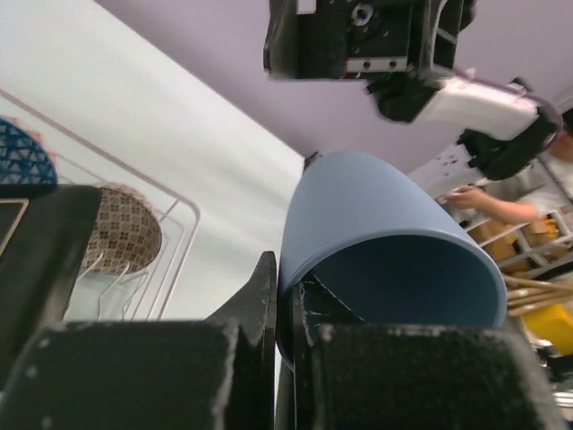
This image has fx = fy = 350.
Input: How far away from the viewer does the point at <370, 128> sit? No need to be exact.
Output: It's 882 mm away.
Input: How far away from the viewer does the point at <388, 62> sit? No need to be exact.
Output: It's 274 mm away.
Input: How far away from the viewer does the point at <243, 84> sit? No need to be exact.
Output: It's 823 mm away.
Input: How far away from the viewer does the point at <254, 299> sit? No need to be exact.
Output: It's 90 mm away.
Input: How far away from the viewer does the point at <547, 74> sit? No need to be exact.
Output: It's 731 mm away.
Input: How far away from the viewer does the point at <383, 292> sit? No need to be exact.
Output: It's 161 mm away.
Input: Please report the distance between the lens and the point at <155, 229>. No need to be exact.
Output: Roughly 399 mm from the viewpoint.
